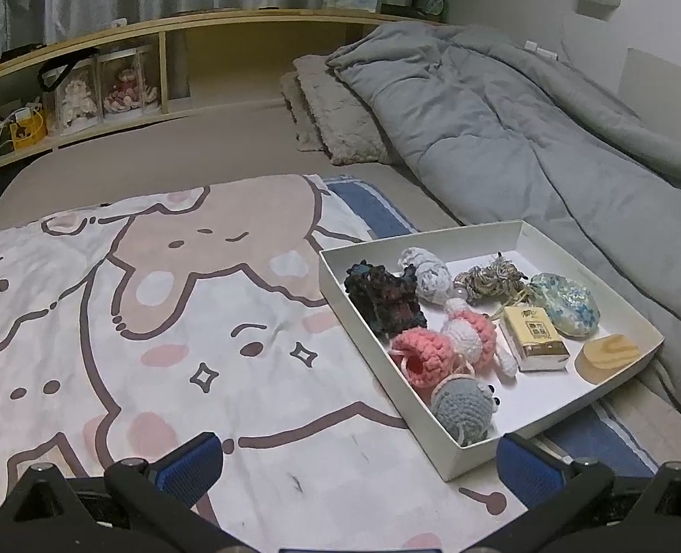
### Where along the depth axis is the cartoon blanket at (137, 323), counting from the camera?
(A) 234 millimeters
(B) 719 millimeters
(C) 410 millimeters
C

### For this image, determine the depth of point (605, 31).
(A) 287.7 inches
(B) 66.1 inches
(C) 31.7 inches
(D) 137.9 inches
C

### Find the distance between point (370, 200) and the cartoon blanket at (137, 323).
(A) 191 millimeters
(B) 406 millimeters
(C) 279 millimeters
B

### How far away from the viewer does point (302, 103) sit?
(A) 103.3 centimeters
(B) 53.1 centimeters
A

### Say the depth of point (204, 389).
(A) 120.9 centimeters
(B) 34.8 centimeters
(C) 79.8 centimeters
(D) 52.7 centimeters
B

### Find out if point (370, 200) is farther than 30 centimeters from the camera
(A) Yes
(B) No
A

